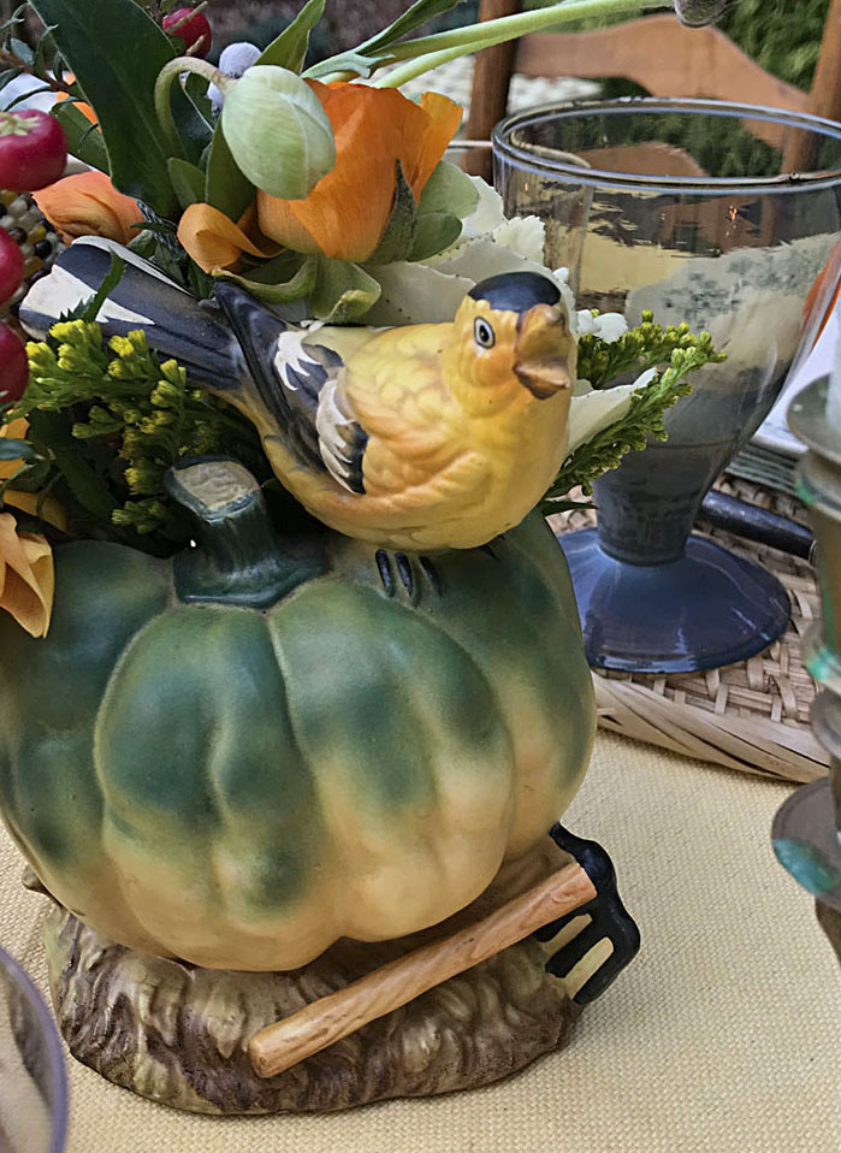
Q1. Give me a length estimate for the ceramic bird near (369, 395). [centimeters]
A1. My estimate is 12.6 centimeters.

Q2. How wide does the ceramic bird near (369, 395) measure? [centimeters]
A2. roughly 4.5 centimeters

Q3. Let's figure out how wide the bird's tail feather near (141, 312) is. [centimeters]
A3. roughly 1.7 centimeters

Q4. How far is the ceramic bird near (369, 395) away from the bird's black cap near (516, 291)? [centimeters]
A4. It's about 4.2 centimeters.

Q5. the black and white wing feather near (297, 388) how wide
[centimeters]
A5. Approximately 2.1 centimeters.

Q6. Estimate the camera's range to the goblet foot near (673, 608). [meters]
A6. The goblet foot near (673, 608) sits about 0.718 meters away.

